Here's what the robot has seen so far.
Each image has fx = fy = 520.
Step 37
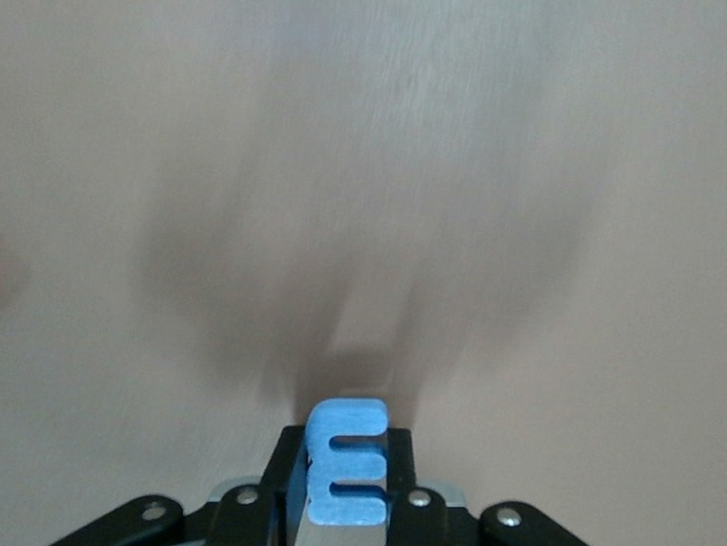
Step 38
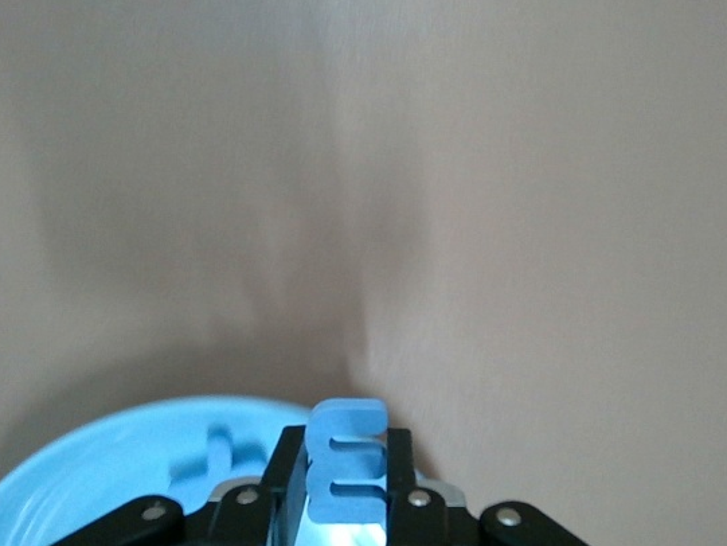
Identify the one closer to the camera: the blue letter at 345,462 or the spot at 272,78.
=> blue letter at 345,462
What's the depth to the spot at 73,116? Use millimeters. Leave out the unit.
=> 183
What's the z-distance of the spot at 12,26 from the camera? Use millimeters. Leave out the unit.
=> 177
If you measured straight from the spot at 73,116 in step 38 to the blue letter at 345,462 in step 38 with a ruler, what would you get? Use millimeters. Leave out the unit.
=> 149
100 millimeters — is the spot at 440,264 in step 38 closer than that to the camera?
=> no
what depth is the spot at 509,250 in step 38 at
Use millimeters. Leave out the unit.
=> 204
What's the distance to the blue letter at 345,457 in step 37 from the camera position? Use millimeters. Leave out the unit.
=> 146
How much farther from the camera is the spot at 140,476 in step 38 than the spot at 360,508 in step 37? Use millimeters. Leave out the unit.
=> 49
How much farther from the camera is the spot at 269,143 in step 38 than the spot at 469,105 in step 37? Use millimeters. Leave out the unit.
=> 31
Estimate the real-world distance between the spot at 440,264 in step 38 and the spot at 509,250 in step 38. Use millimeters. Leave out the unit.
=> 28
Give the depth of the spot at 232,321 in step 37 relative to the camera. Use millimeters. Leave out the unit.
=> 165
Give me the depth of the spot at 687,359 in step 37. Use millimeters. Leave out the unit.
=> 174
